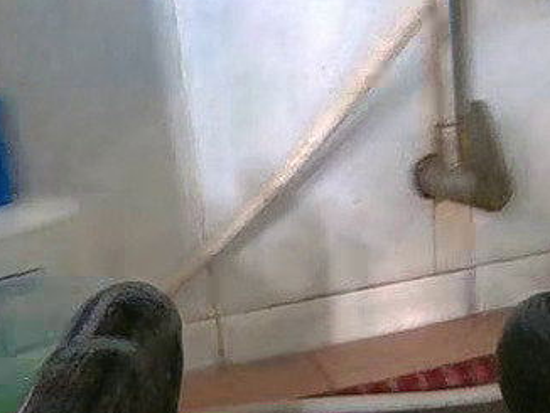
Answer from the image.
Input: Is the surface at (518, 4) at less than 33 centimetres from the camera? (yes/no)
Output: no
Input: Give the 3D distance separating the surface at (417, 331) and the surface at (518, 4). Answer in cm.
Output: About 23.6 centimetres, straight-line.
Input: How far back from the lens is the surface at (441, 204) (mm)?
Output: About 483 millimetres from the camera.
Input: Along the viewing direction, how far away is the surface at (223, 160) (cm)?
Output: Close to 43.6 centimetres.
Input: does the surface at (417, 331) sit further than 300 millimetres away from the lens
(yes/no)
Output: yes
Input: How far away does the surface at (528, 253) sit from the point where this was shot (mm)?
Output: Approximately 511 millimetres.
